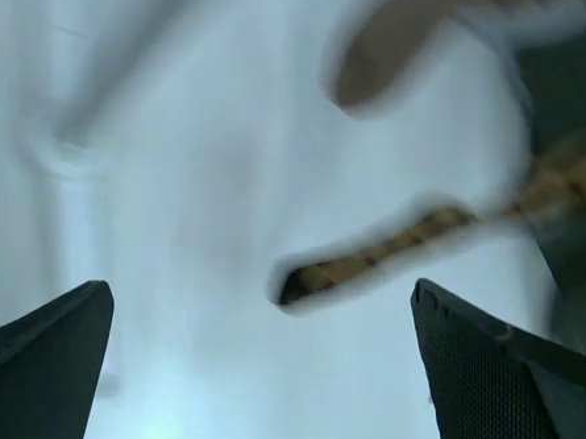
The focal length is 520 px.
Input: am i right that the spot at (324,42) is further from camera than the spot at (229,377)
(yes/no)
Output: yes
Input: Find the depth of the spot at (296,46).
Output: I'd say 525 millimetres.
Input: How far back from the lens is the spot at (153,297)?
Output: Close to 389 millimetres.
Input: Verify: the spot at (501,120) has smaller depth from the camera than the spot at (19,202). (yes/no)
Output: no
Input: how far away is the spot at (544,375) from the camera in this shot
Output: Estimated at 83 millimetres.
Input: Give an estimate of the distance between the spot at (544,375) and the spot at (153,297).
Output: Somewhere around 341 millimetres.
